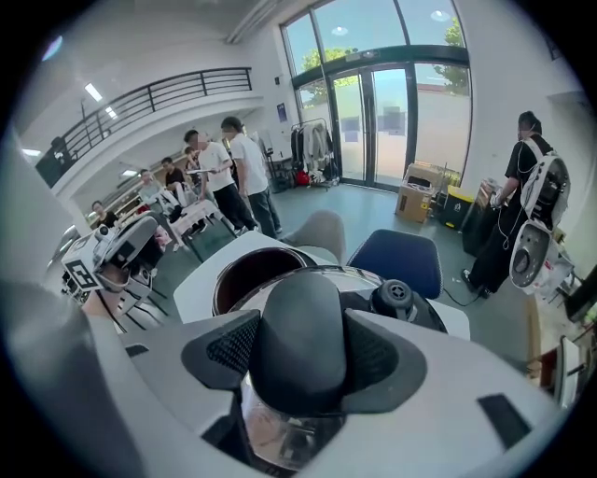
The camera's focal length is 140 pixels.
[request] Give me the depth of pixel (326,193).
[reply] 3.56 m
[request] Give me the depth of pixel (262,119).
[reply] 3.91 m
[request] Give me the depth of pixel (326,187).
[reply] 3.90 m
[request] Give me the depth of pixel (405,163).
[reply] 2.45 m
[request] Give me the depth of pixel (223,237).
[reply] 2.68 m
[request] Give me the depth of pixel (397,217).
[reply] 2.29 m
